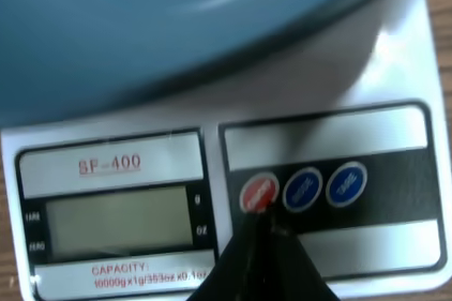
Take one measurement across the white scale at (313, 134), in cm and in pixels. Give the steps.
True span ≈ 15.2 cm
Opposite edges: (6, 186), (446, 127)
Span in pixels = √((446 − 6)² + (186 − 127)²) = 444 px
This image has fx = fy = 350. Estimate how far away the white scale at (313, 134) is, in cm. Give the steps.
Depth = focal length × true span ÷ span in pixels = 350 × 15.2 ÷ 444 = 12.0 cm
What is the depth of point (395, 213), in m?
0.112
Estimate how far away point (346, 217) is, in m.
0.113
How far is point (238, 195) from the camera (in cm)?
11.6
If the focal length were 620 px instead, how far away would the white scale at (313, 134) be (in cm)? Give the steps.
Depth = focal length × true span ÷ span in pixels = 620 × 15.2 ÷ 444 = 21.2 cm
